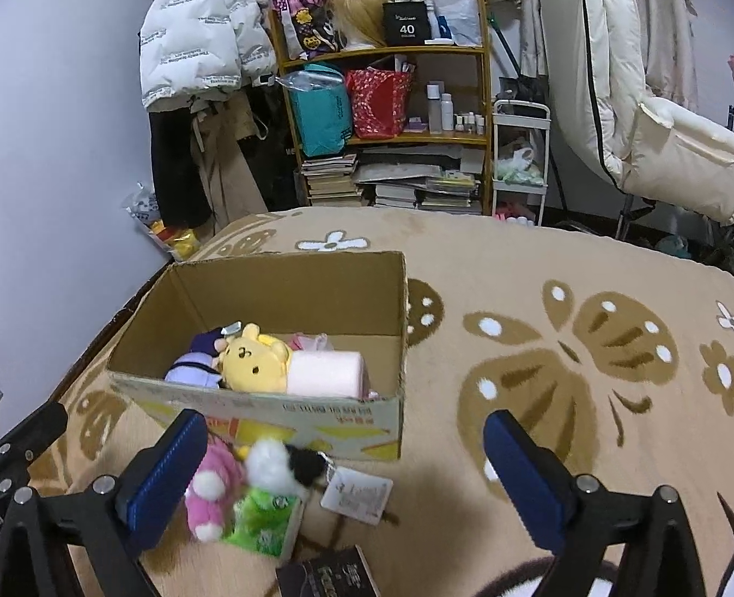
Input: If I'm looking through this camera, how far away is the spot at <266, 565>, in meters?
Output: approx. 0.190 metres
Input: Need depth of the pink roll cushion near <328, 375> from the camera. (in meters)
Output: approx. 0.214 metres
Input: Out of the purple plush near <195, 361> and the spot at <473, 257>, which is closer in?
Output: the purple plush near <195, 361>
Input: How far does the yellow bear plush near <255, 367> lie from the point of view of this shot, in meters?
Output: approx. 0.277 metres
Input: how about the spot at <411, 396>, is it farther than 0.16 metres from the camera
Reply YES or NO.
Output: YES
Input: Who is nearer to the camera, the spot at <465, 506> or the spot at <212, 353>?
Output: the spot at <465, 506>
Input: Which is farther away in this picture, the spot at <173, 355> or the spot at <627, 283>?
Output: the spot at <627, 283>
